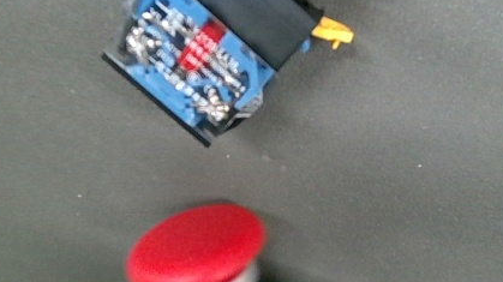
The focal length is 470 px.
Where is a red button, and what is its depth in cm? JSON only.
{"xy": [199, 249], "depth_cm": 12.6}
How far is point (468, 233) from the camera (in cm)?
14.2
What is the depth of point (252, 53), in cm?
10.2
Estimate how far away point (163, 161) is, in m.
0.144
